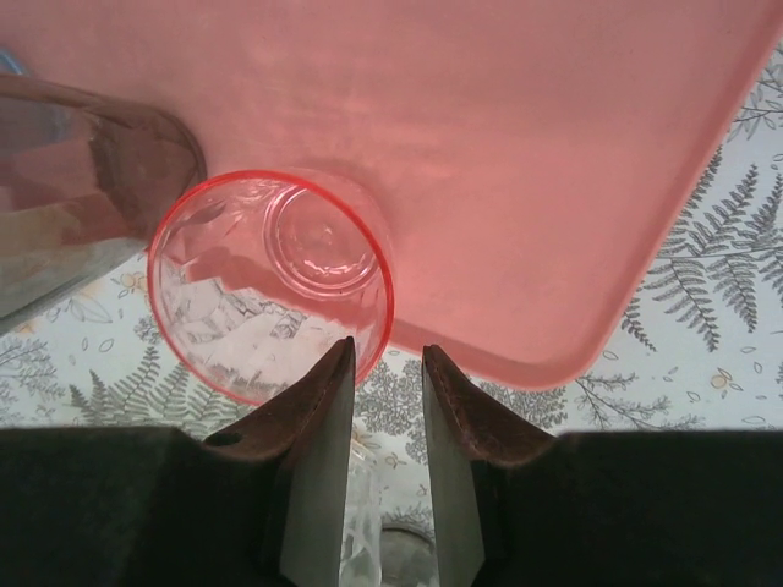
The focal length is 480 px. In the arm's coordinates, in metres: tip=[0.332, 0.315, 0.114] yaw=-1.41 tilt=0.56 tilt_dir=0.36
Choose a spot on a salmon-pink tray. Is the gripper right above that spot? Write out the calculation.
Salmon-pink tray: pixel (531, 140)
Where the gripper would land: (415, 268)
Gap right in the image ≈ 0.052 m
Gap up in the image ≈ 0.063 m
Image right, in the arm's axes = (cos(yaw), sin(yaw)) = (cos(-1.41), sin(-1.41)) = (0.160, -0.987)
Image up, in the arm's axes = (-sin(yaw), cos(yaw)) = (0.987, 0.160)
Move = gap right × image right + gap up × image up = 0.052 × (0.160, -0.987) + 0.063 × (0.987, 0.160) = (0.071, -0.041) m
Target = tip + move = (0.332, 0.315) + (0.071, -0.041) = (0.403, 0.274) m
Length of the move = √(0.071² + (-0.041)²) = 0.082 m
Lined up (within 0.02 m)? 0.082 ≥ 0.02, so no
